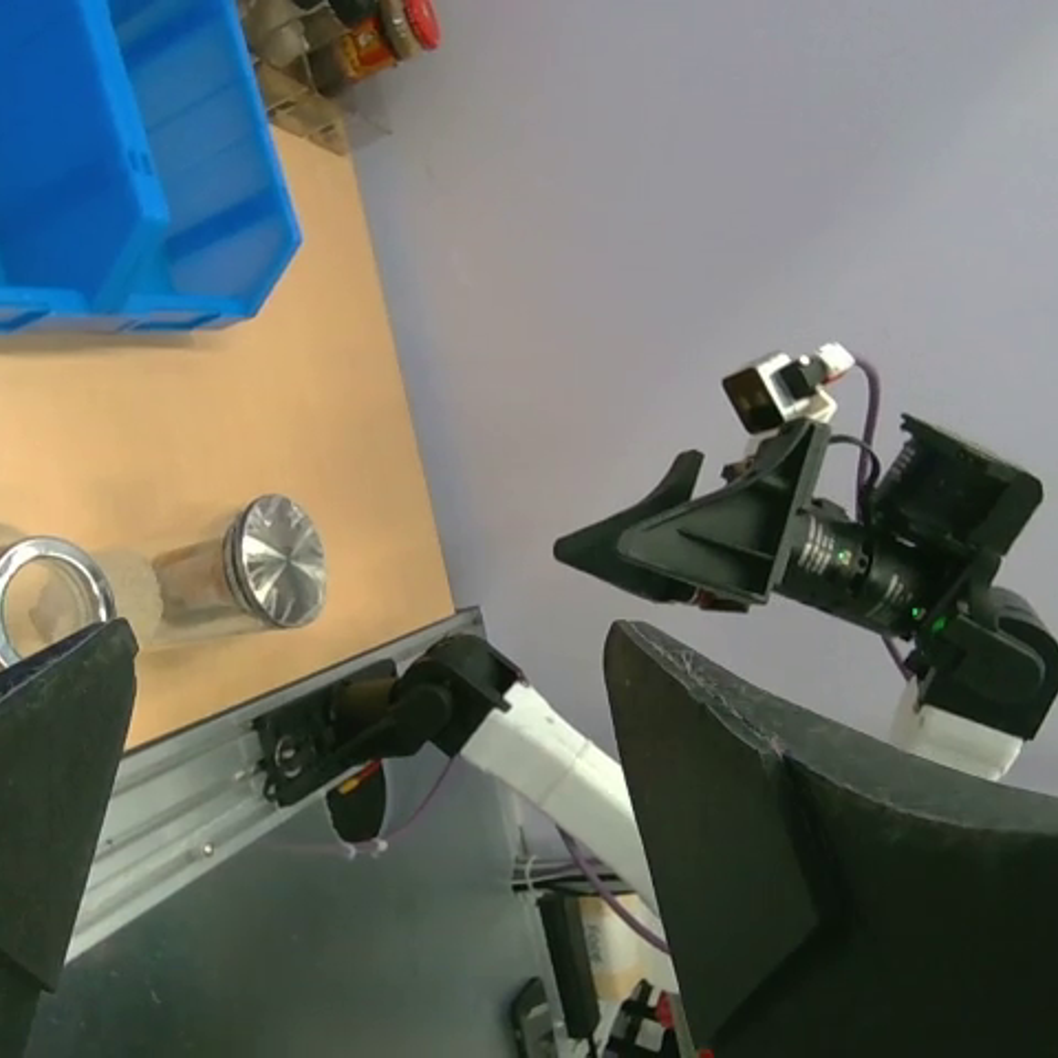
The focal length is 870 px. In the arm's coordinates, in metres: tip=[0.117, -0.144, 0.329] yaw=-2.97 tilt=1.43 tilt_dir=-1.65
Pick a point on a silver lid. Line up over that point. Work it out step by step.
Silver lid: pixel (276, 558)
Where the gripper would land: left of the picture
Offset right in the picture ≈ 0.189 m
Offset up in the picture ≈ 0.114 m
Picture right, in the arm's axes = (cos(yaw), sin(yaw)) = (cos(-2.97), sin(-2.97)) = (-0.985, -0.171)
Picture up, in the arm's axes = (-sin(yaw), cos(yaw)) = (0.171, -0.985)
Move = offset right × picture right + offset up × picture up = 0.189 × (-0.985, -0.171) + 0.114 × (0.171, -0.985) = (-0.167, -0.145) m
Target = tip + move = (0.117, -0.144) + (-0.167, -0.145) = (-0.050, -0.289) m
Length of the move = √((-0.167)² + (-0.145)²) = 0.221 m
Lined up to begin with (within 0.02 m)? 0.221 ≥ 0.02, so no
